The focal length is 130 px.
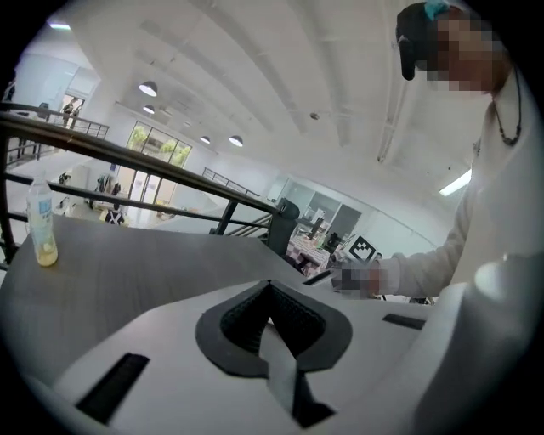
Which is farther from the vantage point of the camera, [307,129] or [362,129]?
[307,129]

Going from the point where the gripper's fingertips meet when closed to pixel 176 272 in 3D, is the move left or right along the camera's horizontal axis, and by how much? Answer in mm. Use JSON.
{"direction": "left", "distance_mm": 309}

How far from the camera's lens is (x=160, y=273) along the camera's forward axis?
0.990 ft

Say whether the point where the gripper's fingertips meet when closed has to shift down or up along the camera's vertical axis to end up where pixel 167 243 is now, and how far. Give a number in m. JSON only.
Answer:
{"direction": "down", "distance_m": 0.059}

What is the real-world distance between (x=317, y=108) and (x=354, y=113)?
100.4 cm

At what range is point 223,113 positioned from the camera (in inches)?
169.81

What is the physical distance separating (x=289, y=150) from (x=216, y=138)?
15.038 ft

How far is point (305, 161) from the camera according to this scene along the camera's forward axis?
156.83 inches

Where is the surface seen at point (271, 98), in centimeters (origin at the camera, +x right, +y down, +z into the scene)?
(9.1, -344.3, 296.2)

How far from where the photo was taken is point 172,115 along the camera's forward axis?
13.231ft

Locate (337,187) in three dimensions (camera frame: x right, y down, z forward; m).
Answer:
(1.952, -0.823, 3.339)

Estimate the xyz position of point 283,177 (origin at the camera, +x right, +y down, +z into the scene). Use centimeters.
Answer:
(64.8, -169.7, 537.8)

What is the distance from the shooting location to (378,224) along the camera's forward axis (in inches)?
102.90

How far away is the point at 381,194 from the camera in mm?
2638

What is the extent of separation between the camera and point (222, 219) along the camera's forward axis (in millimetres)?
926

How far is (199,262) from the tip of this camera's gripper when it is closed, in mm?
463

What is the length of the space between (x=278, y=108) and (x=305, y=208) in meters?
3.982

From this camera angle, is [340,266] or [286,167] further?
[286,167]

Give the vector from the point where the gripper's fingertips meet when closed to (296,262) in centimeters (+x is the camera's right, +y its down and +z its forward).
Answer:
(31.2, 48.9, 129.7)

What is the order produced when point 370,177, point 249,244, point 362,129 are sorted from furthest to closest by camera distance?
point 370,177
point 362,129
point 249,244

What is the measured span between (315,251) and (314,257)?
348mm

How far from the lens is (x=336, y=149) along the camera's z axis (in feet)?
11.341

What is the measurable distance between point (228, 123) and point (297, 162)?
3841mm

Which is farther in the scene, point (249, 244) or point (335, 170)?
point (335, 170)

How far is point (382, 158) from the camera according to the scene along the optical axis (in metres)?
2.451

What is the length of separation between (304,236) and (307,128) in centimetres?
357.7

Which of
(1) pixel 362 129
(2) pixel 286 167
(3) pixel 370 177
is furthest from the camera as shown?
(2) pixel 286 167
